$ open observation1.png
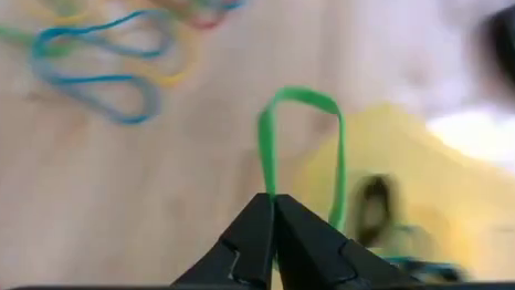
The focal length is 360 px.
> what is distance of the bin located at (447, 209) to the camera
roughly 290 mm
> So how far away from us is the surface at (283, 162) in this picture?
roughly 236 mm
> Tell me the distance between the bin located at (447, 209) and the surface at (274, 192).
roughly 157 mm
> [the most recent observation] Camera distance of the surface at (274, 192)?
roughly 226 mm
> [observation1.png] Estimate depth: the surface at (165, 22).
roughly 230 mm
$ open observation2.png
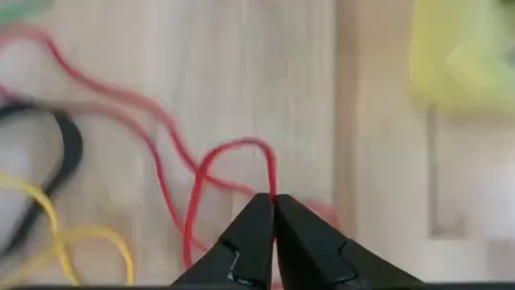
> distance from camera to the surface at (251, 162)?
roughly 160 mm
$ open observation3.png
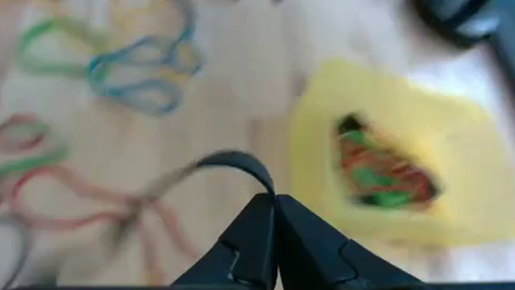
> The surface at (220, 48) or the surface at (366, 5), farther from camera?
the surface at (366, 5)
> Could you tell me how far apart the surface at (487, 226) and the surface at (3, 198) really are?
roughly 364 mm
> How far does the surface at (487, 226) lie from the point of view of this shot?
roughly 310 mm
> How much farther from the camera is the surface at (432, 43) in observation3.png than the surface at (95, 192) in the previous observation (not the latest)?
337 mm
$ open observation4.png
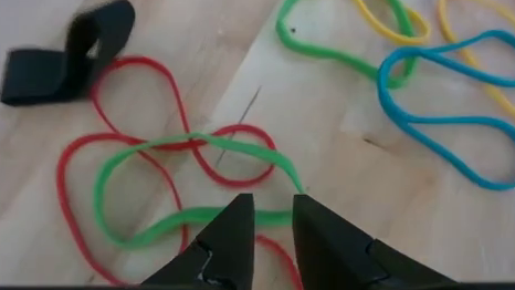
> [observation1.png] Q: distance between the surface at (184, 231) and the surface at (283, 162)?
roughly 79 mm
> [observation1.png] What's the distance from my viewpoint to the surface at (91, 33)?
roughly 205 mm
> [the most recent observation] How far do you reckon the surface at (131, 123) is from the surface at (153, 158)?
roughly 17 mm
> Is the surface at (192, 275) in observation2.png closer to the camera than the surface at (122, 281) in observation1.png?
yes
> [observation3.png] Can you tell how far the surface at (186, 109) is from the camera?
roughly 286 mm
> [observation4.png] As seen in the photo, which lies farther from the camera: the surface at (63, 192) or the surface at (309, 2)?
the surface at (309, 2)
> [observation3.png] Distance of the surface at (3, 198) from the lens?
roughly 205 mm
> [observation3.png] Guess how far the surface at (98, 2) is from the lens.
roughly 303 mm
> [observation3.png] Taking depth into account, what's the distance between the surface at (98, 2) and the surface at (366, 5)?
roughly 329 mm
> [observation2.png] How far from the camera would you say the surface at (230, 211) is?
roughly 156 mm
